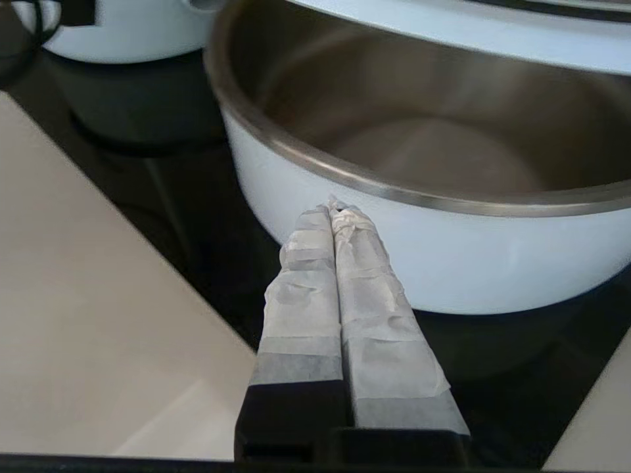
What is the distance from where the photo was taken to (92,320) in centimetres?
26.2

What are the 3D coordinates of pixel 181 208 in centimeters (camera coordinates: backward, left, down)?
(-32.7, 10.5, -2.2)

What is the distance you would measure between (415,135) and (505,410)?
0.24m

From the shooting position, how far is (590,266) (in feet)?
0.78

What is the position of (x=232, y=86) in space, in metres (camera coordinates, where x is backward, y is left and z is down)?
(-0.240, 0.048, -0.086)

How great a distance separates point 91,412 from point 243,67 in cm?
24.7

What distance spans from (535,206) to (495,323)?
0.10 metres

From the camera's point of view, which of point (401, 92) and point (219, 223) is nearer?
point (219, 223)

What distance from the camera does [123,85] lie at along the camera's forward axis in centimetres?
43.9

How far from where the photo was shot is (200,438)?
0.21 metres

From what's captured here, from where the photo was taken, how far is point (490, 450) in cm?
21.8

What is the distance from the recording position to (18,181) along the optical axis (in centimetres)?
35.0

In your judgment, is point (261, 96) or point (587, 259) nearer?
point (587, 259)

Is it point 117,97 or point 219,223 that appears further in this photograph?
point 117,97

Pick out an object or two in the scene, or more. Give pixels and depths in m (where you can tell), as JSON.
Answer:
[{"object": "white pot", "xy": [466, 257], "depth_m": 0.216}, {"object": "lid", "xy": [499, 39]}]

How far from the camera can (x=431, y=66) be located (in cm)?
39.1

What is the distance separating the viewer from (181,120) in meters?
0.40

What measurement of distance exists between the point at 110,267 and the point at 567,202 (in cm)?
27.3
